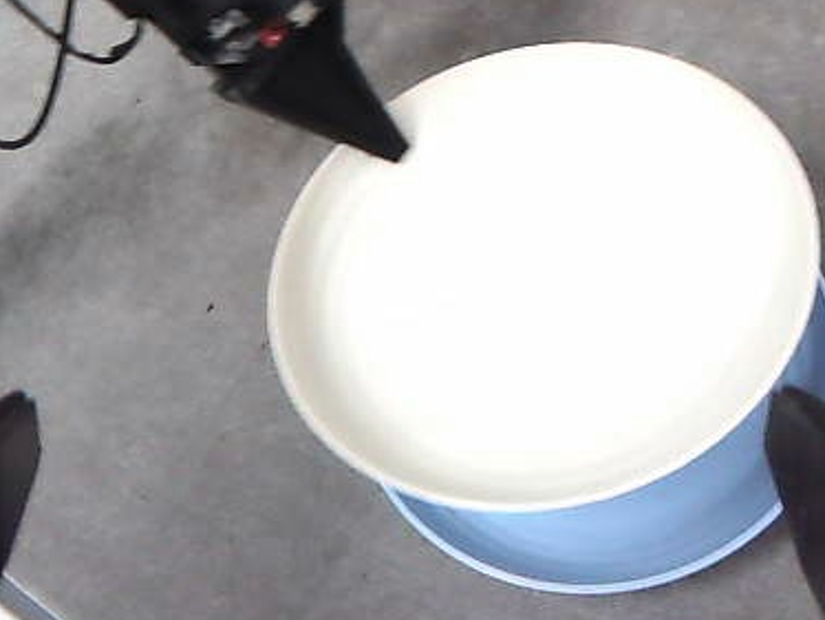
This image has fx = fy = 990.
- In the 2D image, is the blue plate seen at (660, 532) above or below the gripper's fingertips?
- In the 2D image, the blue plate seen at (660, 532) is below the gripper's fingertips.
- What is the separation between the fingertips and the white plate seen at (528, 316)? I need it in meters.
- The fingertips are 0.255 meters from the white plate seen at (528, 316).
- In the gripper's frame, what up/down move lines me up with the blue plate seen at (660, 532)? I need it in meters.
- The TCP, moving up or down in the end effector's frame to center on the blue plate seen at (660, 532), needs to go 0.188 meters down.
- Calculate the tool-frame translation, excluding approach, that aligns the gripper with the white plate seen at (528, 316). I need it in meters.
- To line the gripper up with the white plate seen at (528, 316) in its own frame, it should move 0.047 meters to the right and 0.110 meters down.
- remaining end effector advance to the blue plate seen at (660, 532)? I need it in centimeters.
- 20.0 centimeters ahead.
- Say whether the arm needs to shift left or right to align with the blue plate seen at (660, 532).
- That's right.
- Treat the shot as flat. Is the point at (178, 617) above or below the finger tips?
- In the shot, the point at (178, 617) is below the finger tips.
